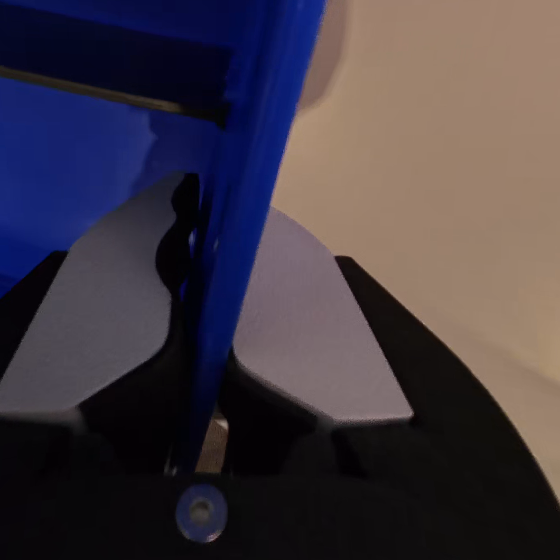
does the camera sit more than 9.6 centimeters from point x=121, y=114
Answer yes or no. Yes
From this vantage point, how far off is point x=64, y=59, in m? About 0.095 meters
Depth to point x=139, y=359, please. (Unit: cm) About 7.0 centimeters
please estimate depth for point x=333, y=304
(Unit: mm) About 87 millimeters
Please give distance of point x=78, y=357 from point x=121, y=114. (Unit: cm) About 10.6 centimeters
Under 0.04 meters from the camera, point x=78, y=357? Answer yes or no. No
